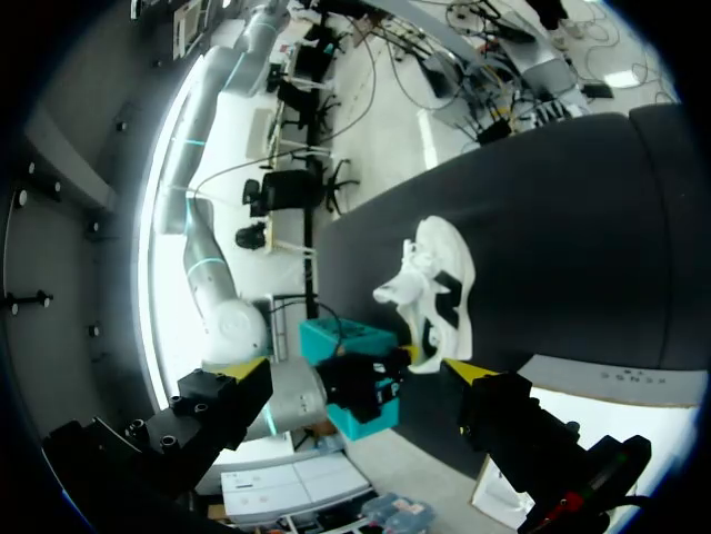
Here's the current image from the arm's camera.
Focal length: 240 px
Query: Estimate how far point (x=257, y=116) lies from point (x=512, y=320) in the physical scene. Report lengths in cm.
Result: 425.1 cm.
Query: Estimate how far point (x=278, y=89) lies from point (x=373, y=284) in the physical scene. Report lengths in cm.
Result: 292.8 cm.
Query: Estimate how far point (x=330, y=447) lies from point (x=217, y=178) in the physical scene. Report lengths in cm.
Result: 417.1 cm.
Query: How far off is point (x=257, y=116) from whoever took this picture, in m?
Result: 2.994 m.
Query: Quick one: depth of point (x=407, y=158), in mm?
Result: 1622 mm.
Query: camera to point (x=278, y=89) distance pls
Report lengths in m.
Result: 2.135 m.
